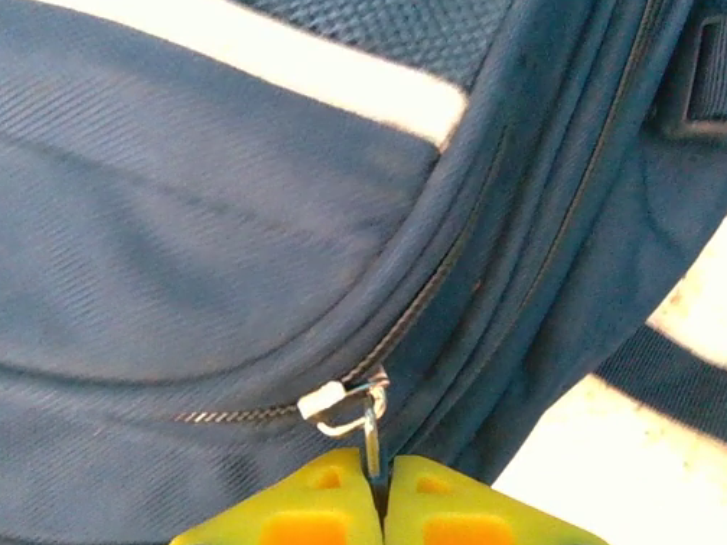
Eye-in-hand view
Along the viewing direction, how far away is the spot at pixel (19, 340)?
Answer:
9.9 cm.
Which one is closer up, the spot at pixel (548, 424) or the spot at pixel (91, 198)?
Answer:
The spot at pixel (91, 198).
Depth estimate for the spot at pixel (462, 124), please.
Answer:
8.8 cm.
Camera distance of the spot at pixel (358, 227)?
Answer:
9.0 cm.
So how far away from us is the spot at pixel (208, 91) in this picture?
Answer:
8.8 cm.
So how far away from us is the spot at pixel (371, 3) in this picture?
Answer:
8.8 cm.
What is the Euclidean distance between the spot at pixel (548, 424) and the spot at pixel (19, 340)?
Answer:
14.8 cm.
